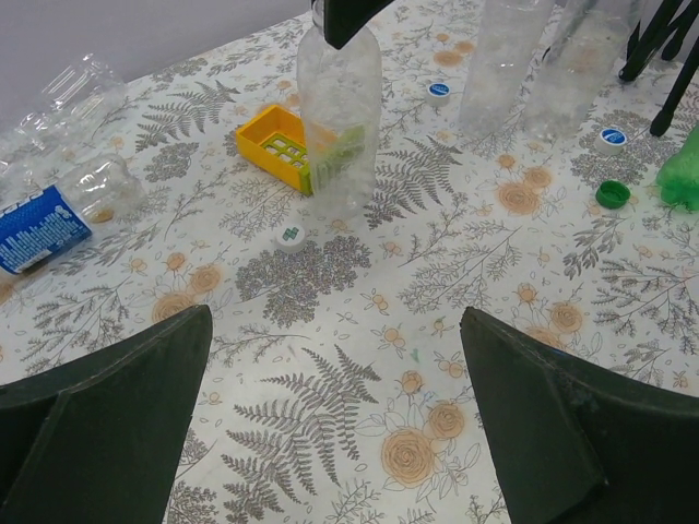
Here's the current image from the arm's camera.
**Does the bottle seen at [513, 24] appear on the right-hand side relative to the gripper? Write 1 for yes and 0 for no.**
1

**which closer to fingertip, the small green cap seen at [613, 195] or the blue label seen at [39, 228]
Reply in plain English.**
It's the blue label that's closer.

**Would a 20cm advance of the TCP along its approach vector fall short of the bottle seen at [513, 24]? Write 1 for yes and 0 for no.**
1

